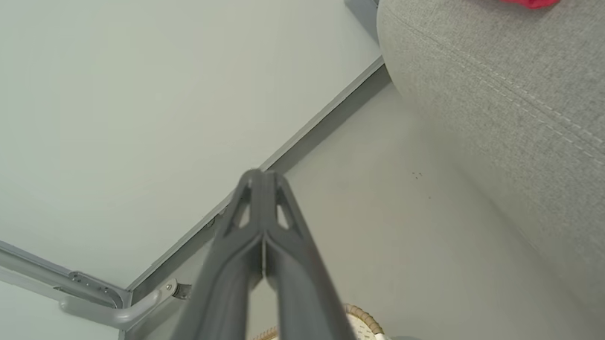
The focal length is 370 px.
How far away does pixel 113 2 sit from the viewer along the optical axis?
587mm

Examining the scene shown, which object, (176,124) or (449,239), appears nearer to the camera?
(449,239)

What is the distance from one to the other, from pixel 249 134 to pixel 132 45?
0.307m

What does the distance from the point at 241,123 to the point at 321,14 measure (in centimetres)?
27.7

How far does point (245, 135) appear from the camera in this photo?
0.813m

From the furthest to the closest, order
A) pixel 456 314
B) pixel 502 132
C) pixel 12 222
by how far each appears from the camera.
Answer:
pixel 12 222 > pixel 456 314 > pixel 502 132

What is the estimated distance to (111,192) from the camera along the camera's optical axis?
803mm

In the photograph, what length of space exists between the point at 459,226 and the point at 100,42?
0.680 m

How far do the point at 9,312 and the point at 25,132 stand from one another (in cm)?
38.4

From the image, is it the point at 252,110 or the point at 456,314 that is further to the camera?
the point at 252,110

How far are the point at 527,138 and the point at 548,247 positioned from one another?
9.1 centimetres

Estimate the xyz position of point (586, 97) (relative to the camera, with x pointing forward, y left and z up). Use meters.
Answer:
(0.203, -0.145, 0.038)

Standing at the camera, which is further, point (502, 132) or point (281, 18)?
point (281, 18)

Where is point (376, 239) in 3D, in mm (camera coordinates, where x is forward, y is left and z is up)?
(654, -125, -118)

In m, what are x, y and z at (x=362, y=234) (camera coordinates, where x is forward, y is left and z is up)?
(0.678, -0.104, -0.115)

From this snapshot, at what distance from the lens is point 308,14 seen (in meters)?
0.695

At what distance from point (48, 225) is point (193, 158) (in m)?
0.397

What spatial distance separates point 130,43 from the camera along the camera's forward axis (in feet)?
2.079

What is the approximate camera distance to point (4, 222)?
30.35 inches

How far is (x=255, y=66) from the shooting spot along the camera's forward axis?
2.382ft

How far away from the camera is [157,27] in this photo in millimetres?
632

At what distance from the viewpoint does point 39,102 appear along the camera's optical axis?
0.645 metres

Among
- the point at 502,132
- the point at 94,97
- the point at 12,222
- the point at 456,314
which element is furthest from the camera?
the point at 12,222
